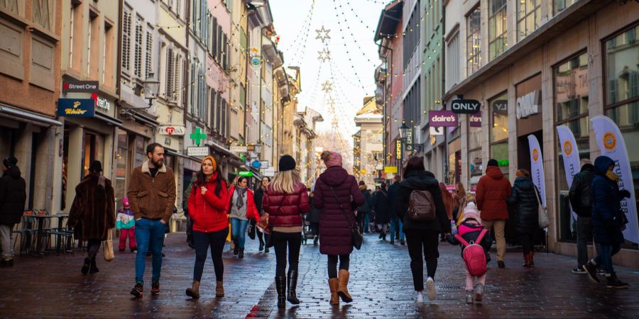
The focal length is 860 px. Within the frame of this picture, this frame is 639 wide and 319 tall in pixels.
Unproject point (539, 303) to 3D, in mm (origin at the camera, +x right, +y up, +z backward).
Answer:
(2513, -1647, -9844)

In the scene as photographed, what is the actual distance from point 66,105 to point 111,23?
5.26 m

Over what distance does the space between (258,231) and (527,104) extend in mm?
7558

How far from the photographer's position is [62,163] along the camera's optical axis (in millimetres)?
21312

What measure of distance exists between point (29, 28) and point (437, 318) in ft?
44.5

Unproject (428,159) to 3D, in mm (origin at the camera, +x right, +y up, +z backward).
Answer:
(5616, -18, -44500)

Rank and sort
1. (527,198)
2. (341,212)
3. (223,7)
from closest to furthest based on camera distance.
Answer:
1. (341,212)
2. (527,198)
3. (223,7)

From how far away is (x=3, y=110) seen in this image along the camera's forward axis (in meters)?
16.8

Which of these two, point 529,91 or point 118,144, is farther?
point 118,144

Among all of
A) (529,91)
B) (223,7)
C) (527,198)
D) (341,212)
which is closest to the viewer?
(341,212)

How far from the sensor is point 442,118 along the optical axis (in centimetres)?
3047

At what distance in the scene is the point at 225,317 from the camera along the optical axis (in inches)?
342

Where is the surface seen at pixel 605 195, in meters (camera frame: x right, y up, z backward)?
(3.92, -0.49, -11.85)

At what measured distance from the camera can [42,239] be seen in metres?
19.8

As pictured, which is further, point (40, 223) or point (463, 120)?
point (463, 120)

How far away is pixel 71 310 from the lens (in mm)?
9055

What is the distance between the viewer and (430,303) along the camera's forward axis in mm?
10039

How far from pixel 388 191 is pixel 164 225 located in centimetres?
1488

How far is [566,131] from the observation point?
18.1m

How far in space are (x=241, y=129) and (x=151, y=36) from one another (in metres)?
25.6

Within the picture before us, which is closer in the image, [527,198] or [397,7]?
[527,198]

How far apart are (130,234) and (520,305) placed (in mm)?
12131

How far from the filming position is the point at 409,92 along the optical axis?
52938 mm
